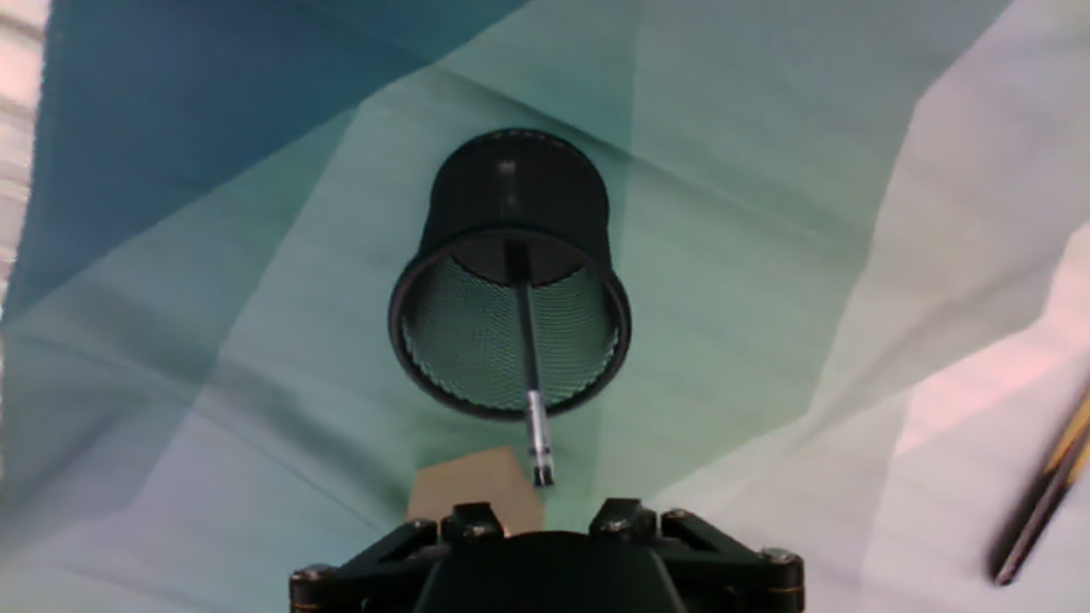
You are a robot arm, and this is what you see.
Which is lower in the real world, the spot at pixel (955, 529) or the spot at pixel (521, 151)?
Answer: the spot at pixel (955, 529)
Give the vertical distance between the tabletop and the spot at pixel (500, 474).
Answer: 21 mm
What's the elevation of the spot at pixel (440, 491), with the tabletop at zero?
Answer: 23 mm
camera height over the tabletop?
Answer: 323 mm
